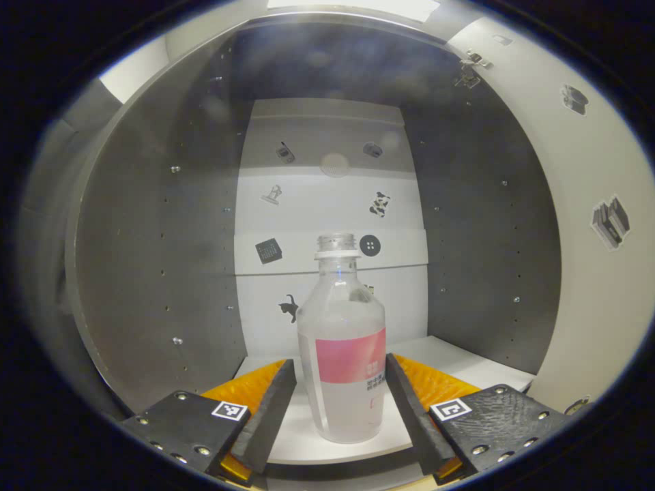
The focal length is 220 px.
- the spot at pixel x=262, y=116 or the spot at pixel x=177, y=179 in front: spot at pixel x=177, y=179
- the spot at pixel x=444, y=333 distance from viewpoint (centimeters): 33
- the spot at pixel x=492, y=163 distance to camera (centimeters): 21
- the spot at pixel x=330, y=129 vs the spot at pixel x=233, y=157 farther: spot at pixel x=330, y=129
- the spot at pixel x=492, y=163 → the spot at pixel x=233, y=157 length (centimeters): 40
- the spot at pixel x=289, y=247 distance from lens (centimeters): 37
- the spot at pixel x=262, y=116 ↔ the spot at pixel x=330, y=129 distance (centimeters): 16
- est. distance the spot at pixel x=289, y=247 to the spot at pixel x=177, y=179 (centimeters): 23
